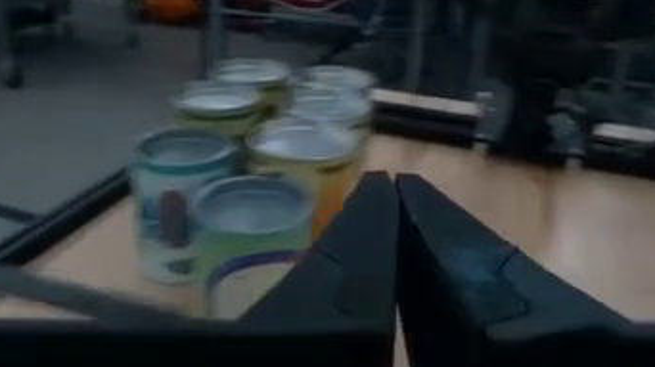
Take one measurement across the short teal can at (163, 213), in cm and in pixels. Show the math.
Real span: about 9.8 cm
Opposite edges: (141, 271), (197, 130)
Span in pixels = sqrt((197 - 141)^2 + (271 - 130)^2) = 152 px
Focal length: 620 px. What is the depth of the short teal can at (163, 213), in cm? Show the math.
Depth = focal length * real span / span in pixels = 620 * 9.8 / 152 = 40.0 cm
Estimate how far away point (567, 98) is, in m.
0.736
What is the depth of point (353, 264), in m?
0.071
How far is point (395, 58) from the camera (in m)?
3.610
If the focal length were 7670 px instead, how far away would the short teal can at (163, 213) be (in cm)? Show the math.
Depth = focal length * real span / span in pixels = 7670 * 9.8 / 152 = 494.5 cm
